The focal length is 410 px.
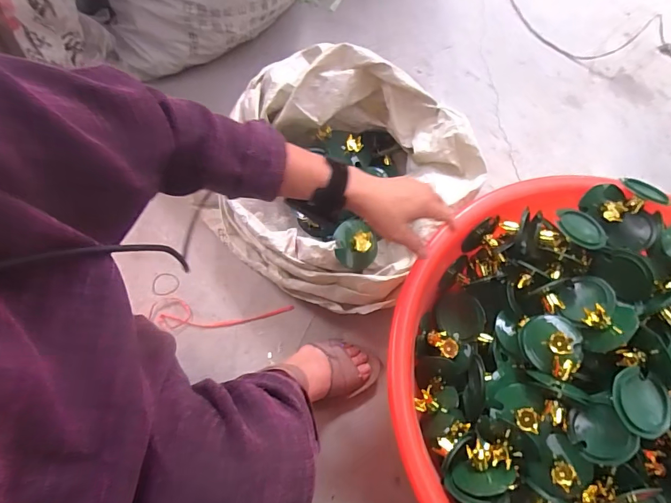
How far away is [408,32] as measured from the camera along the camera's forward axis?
966 mm

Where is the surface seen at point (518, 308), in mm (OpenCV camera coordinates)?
(267, 83, 580)

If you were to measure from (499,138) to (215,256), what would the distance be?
0.640 meters

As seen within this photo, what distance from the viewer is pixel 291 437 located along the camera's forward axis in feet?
0.956

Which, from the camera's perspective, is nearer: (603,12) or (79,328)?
(79,328)

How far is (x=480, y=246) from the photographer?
64.5 cm

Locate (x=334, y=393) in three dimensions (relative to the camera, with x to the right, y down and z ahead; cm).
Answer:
(-0.1, 22.5, 64.7)

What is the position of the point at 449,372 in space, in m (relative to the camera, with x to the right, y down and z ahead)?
(0.178, 0.188, 0.623)

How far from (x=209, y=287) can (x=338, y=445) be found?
1.131ft

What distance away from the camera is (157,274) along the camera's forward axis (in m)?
0.748

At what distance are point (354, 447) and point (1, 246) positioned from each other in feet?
1.809

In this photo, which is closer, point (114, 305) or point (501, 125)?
point (114, 305)

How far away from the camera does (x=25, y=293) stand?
0.779 ft

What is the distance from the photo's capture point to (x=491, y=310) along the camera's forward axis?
1.978 ft

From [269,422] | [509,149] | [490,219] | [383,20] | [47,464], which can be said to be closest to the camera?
[47,464]

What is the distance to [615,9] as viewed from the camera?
103.9 centimetres

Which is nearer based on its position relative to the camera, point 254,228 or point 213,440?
point 213,440

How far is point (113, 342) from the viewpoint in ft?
0.859

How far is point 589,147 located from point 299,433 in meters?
0.872

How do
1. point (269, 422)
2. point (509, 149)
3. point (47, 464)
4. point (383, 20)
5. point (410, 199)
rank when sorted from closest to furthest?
point (47, 464) → point (269, 422) → point (410, 199) → point (509, 149) → point (383, 20)

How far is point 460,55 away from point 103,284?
935 mm

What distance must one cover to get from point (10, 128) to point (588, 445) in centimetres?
61.2

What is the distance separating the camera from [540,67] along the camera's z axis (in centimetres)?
93.0
